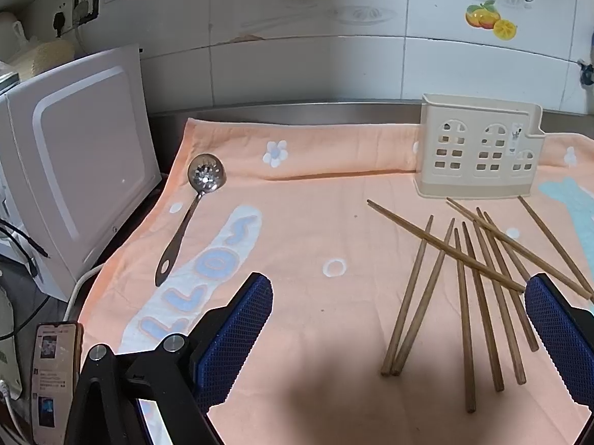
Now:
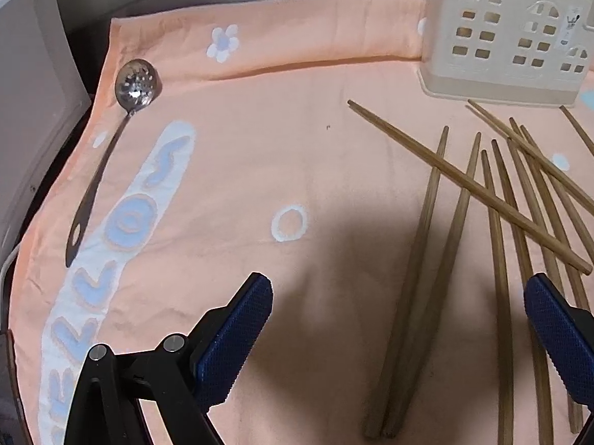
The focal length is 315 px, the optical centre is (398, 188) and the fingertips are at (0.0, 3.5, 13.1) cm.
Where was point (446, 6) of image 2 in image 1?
[429, 135]
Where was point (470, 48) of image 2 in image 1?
[447, 162]
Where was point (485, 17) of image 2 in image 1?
[454, 140]
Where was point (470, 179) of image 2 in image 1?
[446, 244]
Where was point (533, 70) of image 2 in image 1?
[492, 172]
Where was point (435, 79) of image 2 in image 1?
[425, 185]
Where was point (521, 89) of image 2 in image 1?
[486, 188]
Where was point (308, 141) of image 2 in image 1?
[343, 224]
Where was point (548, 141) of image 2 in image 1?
[505, 221]
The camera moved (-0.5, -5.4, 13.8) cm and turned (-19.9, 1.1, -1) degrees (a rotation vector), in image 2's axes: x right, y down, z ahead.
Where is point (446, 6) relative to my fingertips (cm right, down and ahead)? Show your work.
Same point in image 1: (429, 135)
Lens distortion: too large to triangulate
Depth ≈ 23.8 cm
Right of the camera ≈ 4.1 cm
Down from the camera ≈ -15.7 cm
Offset = (right, down, depth) − fingertips = (4.1, -15.7, 23.8) − (0.0, 3.5, 13.1) = (4.1, -19.2, 10.7) cm
Would closing now pinch that exact spot? no
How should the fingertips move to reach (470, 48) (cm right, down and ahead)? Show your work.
Same point in image 1: (447, 162)
Lens distortion: too large to triangulate
Depth ≈ 26.8 cm
Right of the camera ≈ 6.7 cm
Down from the camera ≈ -13.0 cm
Offset = (right, down, depth) − fingertips = (6.7, -13.0, 26.8) − (0.0, 3.5, 13.1) = (6.7, -16.5, 13.7) cm
Would closing now pinch that exact spot? no
